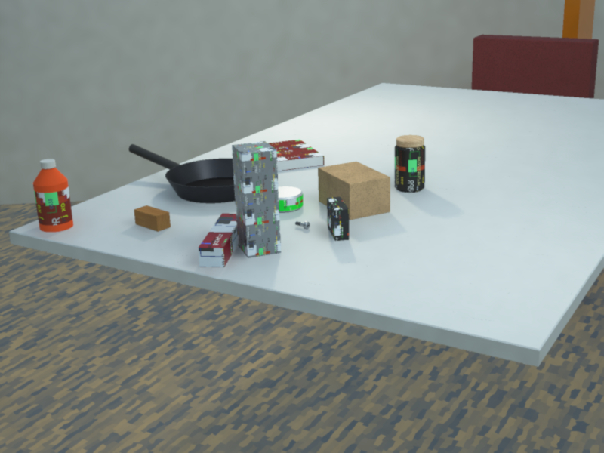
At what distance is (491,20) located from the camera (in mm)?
4668

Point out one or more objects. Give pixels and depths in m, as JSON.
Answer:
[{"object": "box", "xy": [337, 218], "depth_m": 1.640}, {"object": "jar", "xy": [409, 164], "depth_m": 1.898}]

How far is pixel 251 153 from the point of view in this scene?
4.995 feet

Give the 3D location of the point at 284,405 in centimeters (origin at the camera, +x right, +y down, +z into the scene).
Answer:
(-5.9, 59.3, 279.9)

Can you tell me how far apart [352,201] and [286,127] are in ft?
2.805

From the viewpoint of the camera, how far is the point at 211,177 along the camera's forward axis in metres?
2.073

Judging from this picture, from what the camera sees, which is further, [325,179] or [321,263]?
[325,179]

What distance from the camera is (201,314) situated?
346.8cm

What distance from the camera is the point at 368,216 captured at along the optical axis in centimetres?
178.4

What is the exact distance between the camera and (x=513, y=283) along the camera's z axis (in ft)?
4.726

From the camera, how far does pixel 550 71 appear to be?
321.4 cm

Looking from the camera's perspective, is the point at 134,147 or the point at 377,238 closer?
the point at 377,238

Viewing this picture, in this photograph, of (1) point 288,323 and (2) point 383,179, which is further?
(1) point 288,323

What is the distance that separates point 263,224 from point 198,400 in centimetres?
142.9

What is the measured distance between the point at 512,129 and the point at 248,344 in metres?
1.327

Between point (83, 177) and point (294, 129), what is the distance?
2.662m

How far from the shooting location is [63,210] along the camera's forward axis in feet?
5.749

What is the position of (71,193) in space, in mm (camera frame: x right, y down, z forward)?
(-1341, -191, 4924)
